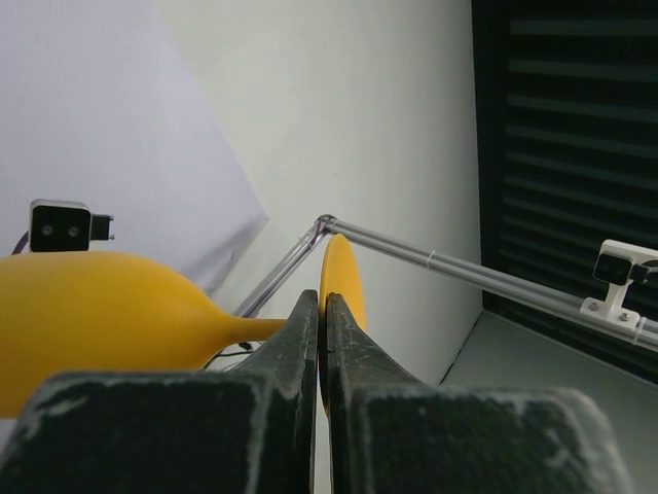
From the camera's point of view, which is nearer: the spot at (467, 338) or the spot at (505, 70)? The spot at (505, 70)
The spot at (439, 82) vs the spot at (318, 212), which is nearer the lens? The spot at (318, 212)
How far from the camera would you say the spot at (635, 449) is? 7.5ft
